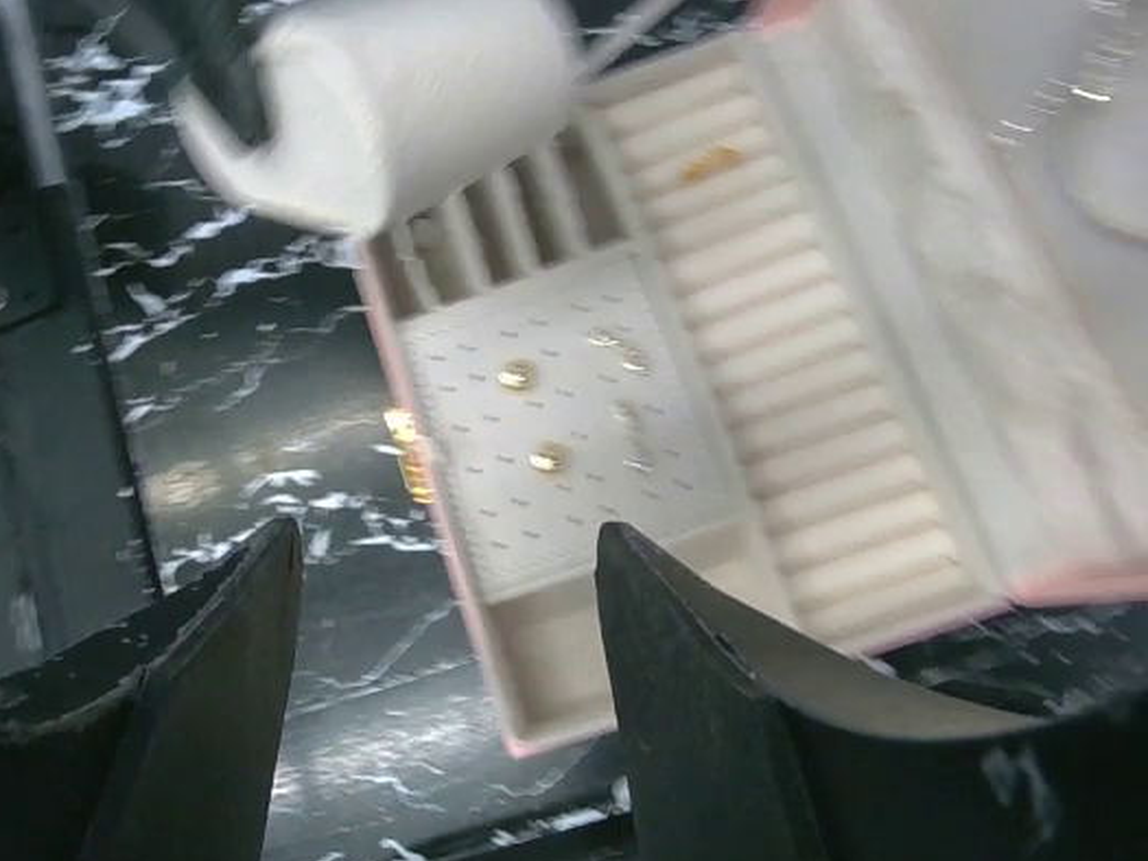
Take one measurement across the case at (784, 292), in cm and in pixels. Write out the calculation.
Physical size ≈ 20.8 cm
Edge pixels: (399, 405), (1052, 214)
Size in the image = sqrt((1052 - 399)^2 + (405 - 214)^2) = 680 px
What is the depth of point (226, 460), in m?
0.414
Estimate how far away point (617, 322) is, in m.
0.316
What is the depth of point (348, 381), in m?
0.411
